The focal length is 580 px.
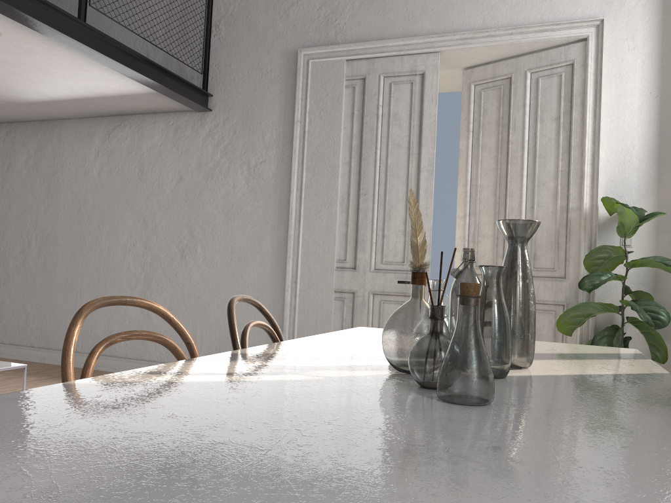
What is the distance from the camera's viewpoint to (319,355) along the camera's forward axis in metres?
1.56

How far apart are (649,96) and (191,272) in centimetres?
390

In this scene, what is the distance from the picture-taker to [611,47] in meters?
4.13

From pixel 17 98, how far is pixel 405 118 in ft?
11.5

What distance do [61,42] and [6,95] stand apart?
174 cm

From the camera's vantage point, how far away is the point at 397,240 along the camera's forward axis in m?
4.65

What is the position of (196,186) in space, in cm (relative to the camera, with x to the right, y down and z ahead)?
(-127, -64, 530)

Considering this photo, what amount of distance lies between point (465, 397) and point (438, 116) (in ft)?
146

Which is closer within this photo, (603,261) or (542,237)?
(603,261)

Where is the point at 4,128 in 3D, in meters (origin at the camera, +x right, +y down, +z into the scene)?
(-3.52, -1.36, 6.19)

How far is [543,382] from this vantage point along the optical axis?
4.22 ft

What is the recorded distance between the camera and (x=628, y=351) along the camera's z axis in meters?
2.09

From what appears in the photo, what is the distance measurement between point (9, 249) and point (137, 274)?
1666mm

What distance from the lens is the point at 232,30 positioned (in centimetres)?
525

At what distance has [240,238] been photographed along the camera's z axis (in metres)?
5.11

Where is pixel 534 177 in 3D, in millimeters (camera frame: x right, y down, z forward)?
(1517, -601, 4432)

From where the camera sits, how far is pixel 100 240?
5.66 m

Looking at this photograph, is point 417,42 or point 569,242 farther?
point 417,42

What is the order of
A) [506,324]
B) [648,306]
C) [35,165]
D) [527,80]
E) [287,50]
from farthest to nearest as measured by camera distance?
[35,165]
[287,50]
[527,80]
[648,306]
[506,324]

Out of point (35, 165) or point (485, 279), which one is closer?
point (485, 279)

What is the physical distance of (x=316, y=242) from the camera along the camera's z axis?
4848 millimetres

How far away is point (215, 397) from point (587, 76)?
407 cm

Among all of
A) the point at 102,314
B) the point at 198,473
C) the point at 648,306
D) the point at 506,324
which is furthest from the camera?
the point at 102,314
